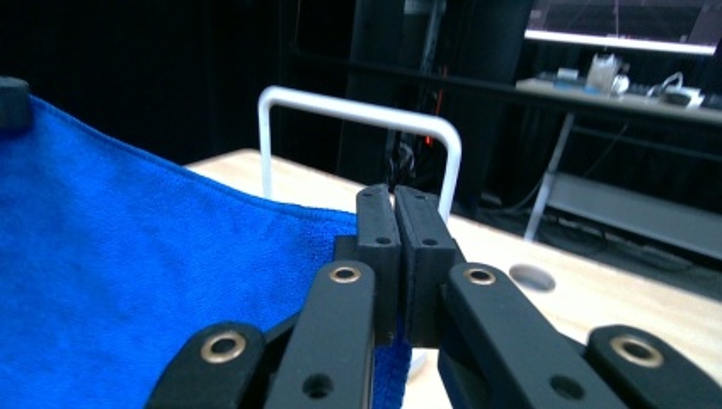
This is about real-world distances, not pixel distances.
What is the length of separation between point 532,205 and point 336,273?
2.064 metres

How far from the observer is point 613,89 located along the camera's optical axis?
1.078 meters

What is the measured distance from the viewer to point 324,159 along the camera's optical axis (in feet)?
5.689

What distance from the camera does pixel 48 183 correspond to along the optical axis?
190 mm

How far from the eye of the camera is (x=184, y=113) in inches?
48.78

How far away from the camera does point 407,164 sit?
196.8 centimetres

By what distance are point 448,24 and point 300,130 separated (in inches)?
37.78

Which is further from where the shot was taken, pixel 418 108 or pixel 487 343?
pixel 418 108

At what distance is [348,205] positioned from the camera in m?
0.550

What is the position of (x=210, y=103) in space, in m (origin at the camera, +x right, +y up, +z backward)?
(-0.527, 0.362, -1.302)

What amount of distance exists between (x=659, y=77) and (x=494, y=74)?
0.664m

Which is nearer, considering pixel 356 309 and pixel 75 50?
pixel 356 309

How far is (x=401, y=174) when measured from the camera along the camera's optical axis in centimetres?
194.9

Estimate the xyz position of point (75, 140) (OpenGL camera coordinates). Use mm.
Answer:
(-151, 35, -195)

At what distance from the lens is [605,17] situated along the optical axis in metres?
1.259

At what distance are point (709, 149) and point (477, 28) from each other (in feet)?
3.549

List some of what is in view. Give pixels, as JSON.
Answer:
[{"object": "cloth", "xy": [145, 256]}]

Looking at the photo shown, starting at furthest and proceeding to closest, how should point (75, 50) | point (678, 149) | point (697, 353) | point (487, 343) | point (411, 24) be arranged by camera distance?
point (411, 24) > point (678, 149) > point (75, 50) > point (697, 353) > point (487, 343)
